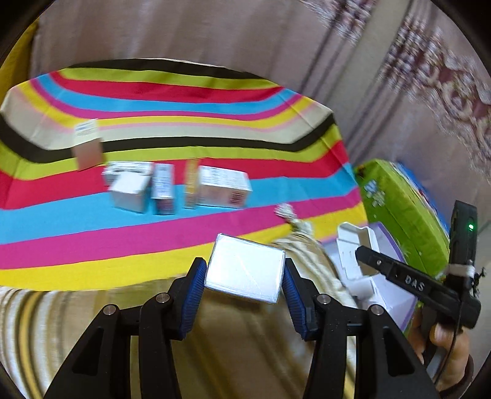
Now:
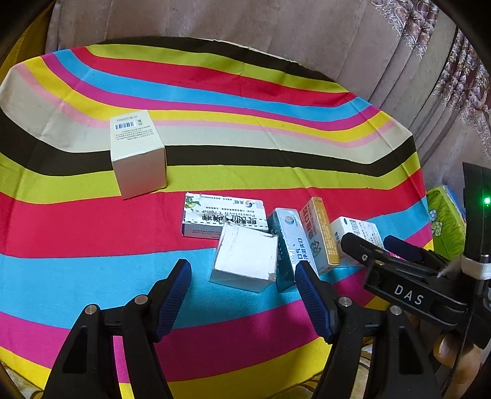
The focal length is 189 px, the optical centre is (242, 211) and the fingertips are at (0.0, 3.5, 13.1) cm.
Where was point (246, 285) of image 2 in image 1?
[128, 203]
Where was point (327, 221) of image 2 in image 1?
[196, 170]
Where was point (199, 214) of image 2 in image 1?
[112, 170]
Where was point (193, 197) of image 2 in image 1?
[112, 163]
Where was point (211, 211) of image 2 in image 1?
[119, 168]
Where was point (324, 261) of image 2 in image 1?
[185, 192]
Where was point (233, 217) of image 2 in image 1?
[130, 170]
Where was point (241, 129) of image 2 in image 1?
[163, 126]
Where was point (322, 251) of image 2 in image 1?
[184, 185]
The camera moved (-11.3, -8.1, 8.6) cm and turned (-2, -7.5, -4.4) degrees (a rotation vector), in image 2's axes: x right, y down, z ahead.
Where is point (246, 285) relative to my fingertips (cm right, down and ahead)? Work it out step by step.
Same point in image 1: (128, 203)
Lens distortion: too large to triangulate
Estimated depth ≈ 13.3 cm
Right of the camera ≈ 0.3 cm
Down from the camera ≈ 5.5 cm
Offset = (right, down, depth) - fingertips = (0.3, 5.5, 13.3) - (0.0, 3.5, 13.1) = (0.3, 2.0, 0.2) cm
Between the fingers? no
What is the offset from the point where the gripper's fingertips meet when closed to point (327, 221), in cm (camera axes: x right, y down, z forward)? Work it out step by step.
Same point in image 1: (196, 170)
Lens distortion: too large to triangulate
Estimated depth ≈ 17.7 cm
Right of the camera ≈ 8.6 cm
Down from the camera ≈ 1.0 cm
Offset = (right, down, depth) - fingertips = (8.6, 1.0, 17.7) - (0.0, 3.5, 13.1) = (8.6, -2.5, 4.6) cm
Between the fingers? no
